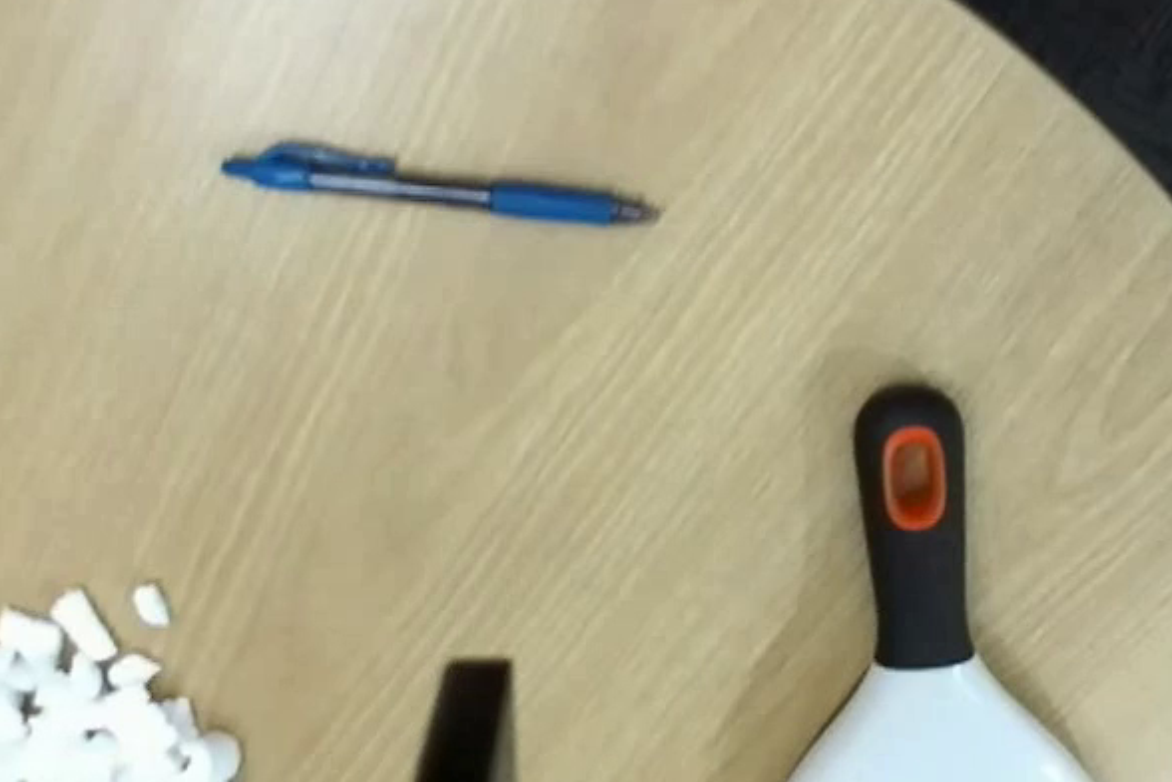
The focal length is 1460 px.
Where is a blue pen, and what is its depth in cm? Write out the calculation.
Position in the image: (439, 190)
Edges: (228, 158), (656, 210)
Span in the image = √((656 − 228)² + (210 − 158)²) = 431 px
Physical span ≈ 13.8 cm
Depth = focal length × physical span / span in the image = 1460 × 13.8 / 431 = 46.7 cm
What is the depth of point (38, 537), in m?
0.546
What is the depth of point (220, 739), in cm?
59.1
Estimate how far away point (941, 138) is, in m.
0.460
